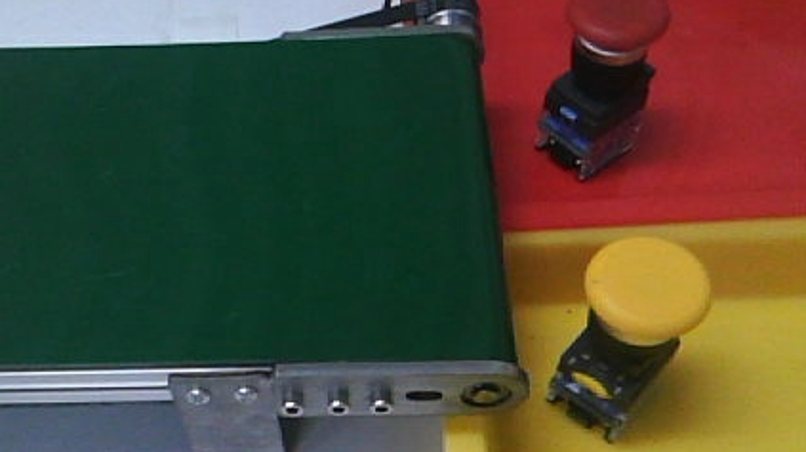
The red tray near (780, 113) sits, compared with the red button near (618, 16), to the right in the photo.
Pushing the red tray near (780, 113) to the yellow button near (648, 285) moves it, in depth from the camera, closer
To place the yellow button near (648, 285) at the red tray near (780, 113), the robot would have to move it horizontally to the right in the image.
Vertical direction of the red button near (618, 16) from the red tray near (780, 113) in the frame: up
